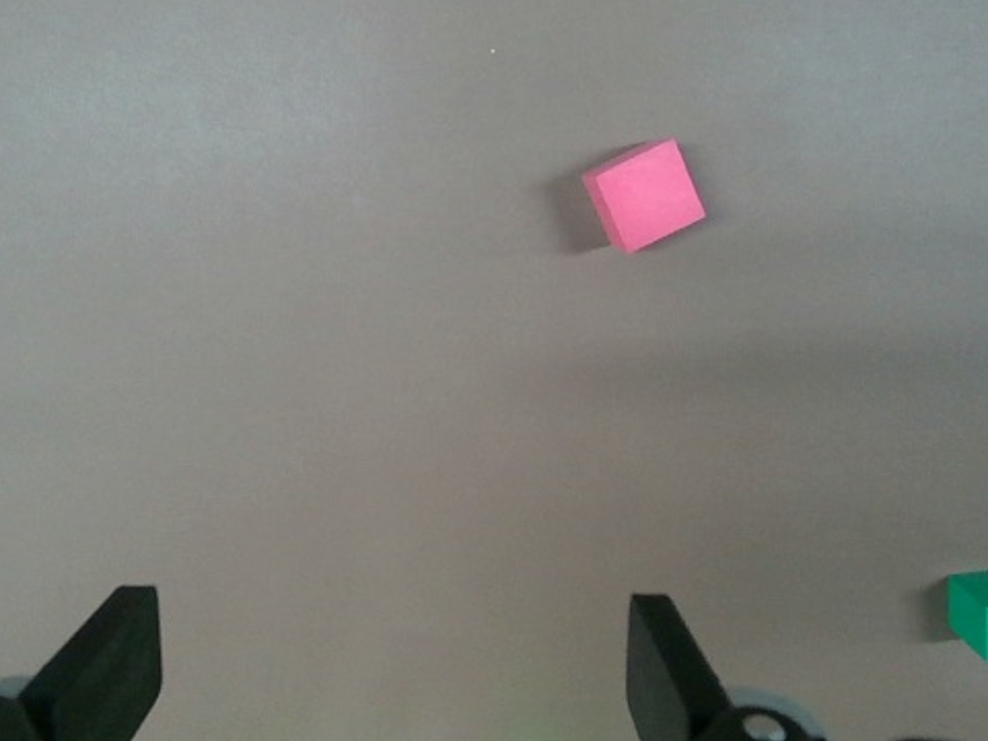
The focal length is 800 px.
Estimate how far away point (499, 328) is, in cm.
63.2
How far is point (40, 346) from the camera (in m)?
0.644
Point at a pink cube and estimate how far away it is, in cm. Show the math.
Position in the image: (641, 192)
Opposite edges: (600, 214), (688, 175)
Apparent span = sqrt((688 - 600)**2 + (214 - 175)**2) = 96 px
Actual span ~ 6.5 cm
Distance from the camera = focal length * actual span / apparent span = 800 * 6.5 / 96 = 54.2 cm
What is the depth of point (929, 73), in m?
0.583
